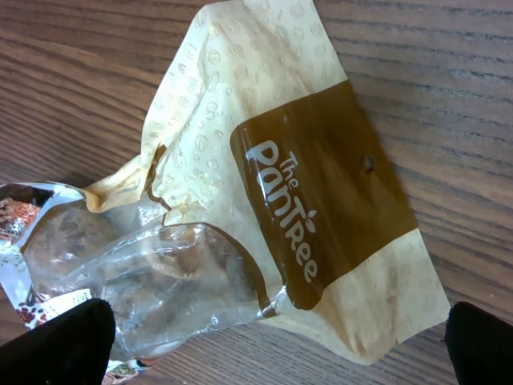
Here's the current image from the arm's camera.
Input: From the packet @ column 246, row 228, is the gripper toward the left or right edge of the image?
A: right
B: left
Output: A
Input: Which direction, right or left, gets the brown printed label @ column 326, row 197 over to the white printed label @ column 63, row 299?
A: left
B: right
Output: A
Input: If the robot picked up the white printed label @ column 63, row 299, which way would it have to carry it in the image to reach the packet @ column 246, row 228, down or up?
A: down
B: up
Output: B
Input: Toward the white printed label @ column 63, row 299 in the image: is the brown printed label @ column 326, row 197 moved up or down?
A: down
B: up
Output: A
